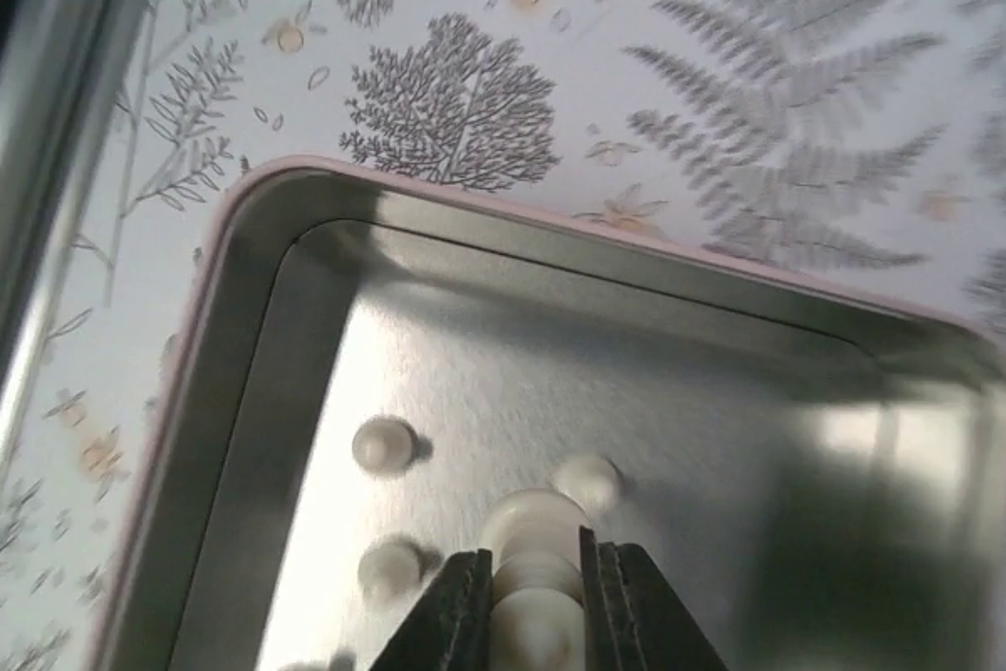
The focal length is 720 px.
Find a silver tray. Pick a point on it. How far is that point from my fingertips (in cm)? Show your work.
Where the fingertips would meet: pixel (549, 589), depth ≈ 9.5 cm
Silver tray: pixel (800, 410), depth ≈ 20.8 cm
Ahead = object depth - fingertip depth = 20.8 - 9.5 = 11.3 cm
Right of the fingertips ≈ 7.5 cm
Down from the fingertips ≈ -1.2 cm
Distance = √(ahead² + right² + down²) = √(11.3² + 7.5² + (-1.2)²) = 13.6 cm
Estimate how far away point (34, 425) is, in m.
0.19
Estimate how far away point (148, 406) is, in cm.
19.7
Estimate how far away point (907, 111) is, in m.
0.23
